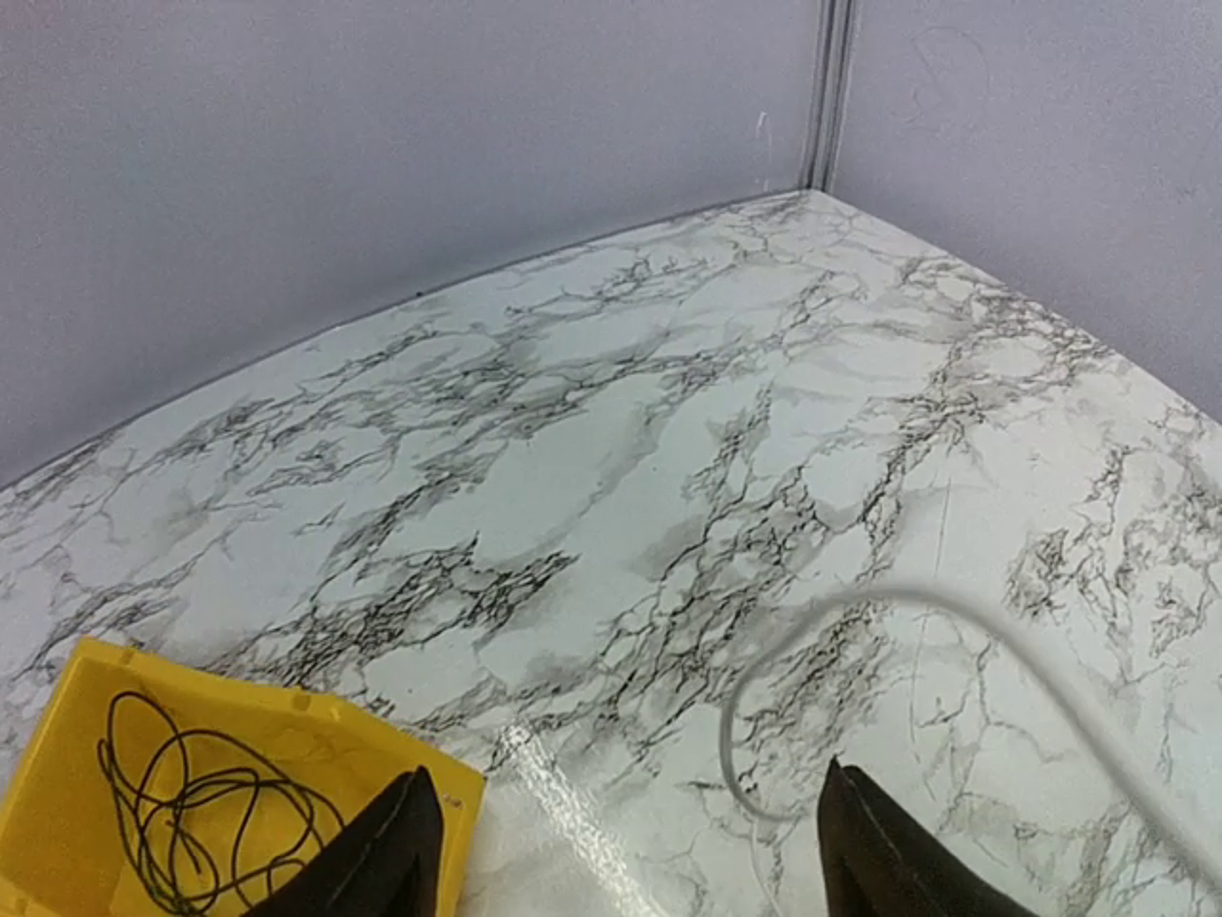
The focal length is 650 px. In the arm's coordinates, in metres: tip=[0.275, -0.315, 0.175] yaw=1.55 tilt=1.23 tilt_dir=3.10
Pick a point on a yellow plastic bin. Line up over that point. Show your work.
Yellow plastic bin: at (363, 759)
Going straight down, the gripper lands: below the picture
Error right in the picture ≈ -0.094 m
Error up in the picture ≈ 0.046 m
Picture right, in the arm's axes = (cos(yaw), sin(yaw)) = (cos(1.55), sin(1.55)) = (0.021, 1.000)
Picture up, in the arm's axes = (-sin(yaw), cos(yaw)) = (-1.000, 0.021)
Move = error right × picture right + error up × picture up = -0.094 × (0.021, 1.000) + 0.046 × (-1.000, 0.021) = (-0.048, -0.093) m
New position = tip + move = (0.275, -0.315) + (-0.048, -0.093) = (0.227, -0.408) m
Distance to move = √((-0.048)² + (-0.093)²) = 0.105 m
Lined up before the move (within 0.02 m)? 0.105 ≥ 0.02, so no
